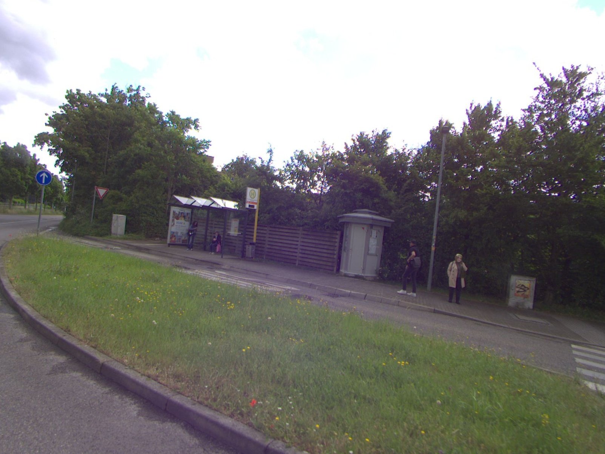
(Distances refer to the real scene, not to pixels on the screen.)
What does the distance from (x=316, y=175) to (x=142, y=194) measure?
12166 mm

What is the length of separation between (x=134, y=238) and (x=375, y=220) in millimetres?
15802

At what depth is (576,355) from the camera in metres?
7.76

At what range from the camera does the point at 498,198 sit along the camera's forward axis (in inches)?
536

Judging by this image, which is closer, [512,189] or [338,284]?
[338,284]

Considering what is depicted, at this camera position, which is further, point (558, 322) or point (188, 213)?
point (188, 213)

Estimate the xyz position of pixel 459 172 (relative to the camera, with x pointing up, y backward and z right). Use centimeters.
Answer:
(228, -1659, 687)

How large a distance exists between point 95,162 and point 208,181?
9.52 metres

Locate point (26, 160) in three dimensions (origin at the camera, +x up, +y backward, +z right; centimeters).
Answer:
(1010, -5814, -4381)

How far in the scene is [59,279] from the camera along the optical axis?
22.3ft

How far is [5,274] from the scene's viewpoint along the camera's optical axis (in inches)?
286

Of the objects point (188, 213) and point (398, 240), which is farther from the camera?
point (188, 213)

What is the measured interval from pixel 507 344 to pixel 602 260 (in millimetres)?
10295

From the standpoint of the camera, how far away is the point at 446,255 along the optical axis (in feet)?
52.3

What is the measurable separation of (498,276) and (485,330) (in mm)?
7608

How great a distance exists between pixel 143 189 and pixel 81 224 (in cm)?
511

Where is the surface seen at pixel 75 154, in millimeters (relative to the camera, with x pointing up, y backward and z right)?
(5385, -28319, -17457)

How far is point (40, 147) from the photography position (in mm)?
33648

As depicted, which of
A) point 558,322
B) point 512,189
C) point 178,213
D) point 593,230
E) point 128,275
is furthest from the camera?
point 178,213

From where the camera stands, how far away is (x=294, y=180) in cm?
2005

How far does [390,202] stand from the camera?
16.4 m

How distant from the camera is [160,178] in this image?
23789mm

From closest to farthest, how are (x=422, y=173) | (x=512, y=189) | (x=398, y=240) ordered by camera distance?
(x=512, y=189), (x=398, y=240), (x=422, y=173)
